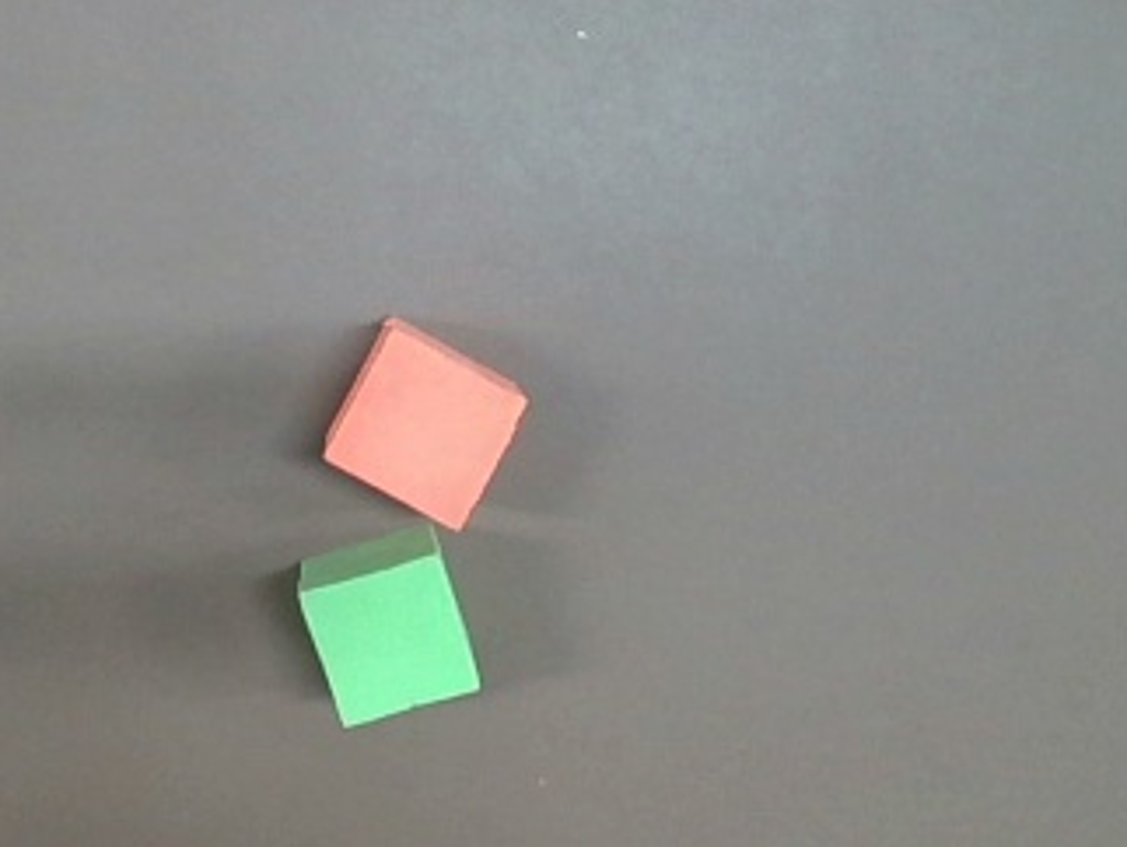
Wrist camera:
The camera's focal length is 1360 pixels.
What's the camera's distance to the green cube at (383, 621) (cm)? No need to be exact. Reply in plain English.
The depth is 54 centimeters.
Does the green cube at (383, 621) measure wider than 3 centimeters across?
yep
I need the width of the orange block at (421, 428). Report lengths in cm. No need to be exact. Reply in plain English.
Best guess: 6 centimeters.
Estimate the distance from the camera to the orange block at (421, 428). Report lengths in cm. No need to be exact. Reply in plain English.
I'd estimate 53 centimeters.
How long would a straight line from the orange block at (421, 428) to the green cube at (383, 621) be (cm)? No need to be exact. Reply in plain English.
~8 centimeters
